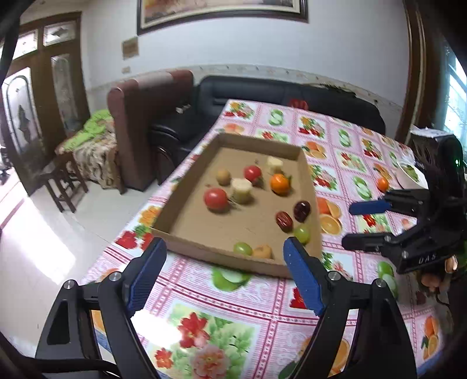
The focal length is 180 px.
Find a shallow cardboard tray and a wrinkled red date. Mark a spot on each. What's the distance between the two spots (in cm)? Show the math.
Shallow cardboard tray: at (198, 233), depth ≈ 24.3 cm
Wrinkled red date: at (284, 221), depth ≈ 24.3 cm
Gap across the image ≈ 12.2 cm
Depth gap = 24.3 − 24.3 = 0.0 cm
Distance = √(gap across the image² + depth gap²) = √(12.2² + 0.0²) = 12.2 cm
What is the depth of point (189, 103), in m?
1.615
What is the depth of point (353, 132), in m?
0.504
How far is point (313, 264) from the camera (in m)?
0.082
